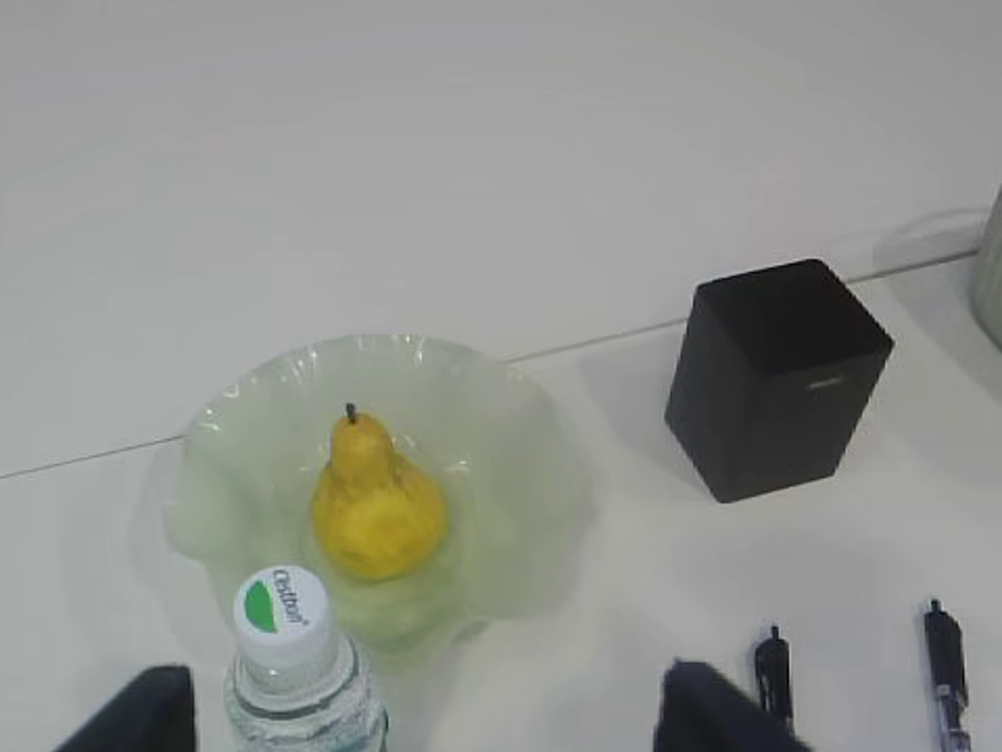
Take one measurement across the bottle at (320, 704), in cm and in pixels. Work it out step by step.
Physical size ≈ 5.3 cm
Opposite edges: (235, 733), (374, 687)
Size in pixels = √((374 − 235)² + (733 − 687)²) = 146 px
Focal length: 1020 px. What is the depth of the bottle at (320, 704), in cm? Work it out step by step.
Depth = focal length × physical size ÷ size in pixels = 1020 × 5.3 ÷ 146 = 37.0 cm
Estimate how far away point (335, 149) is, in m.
0.816
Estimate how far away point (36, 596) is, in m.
0.556
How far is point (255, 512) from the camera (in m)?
0.567
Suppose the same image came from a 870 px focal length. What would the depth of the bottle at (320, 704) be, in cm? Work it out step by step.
Depth = focal length × physical size ÷ size in pixels = 870 × 5.3 ÷ 146 = 31.6 cm
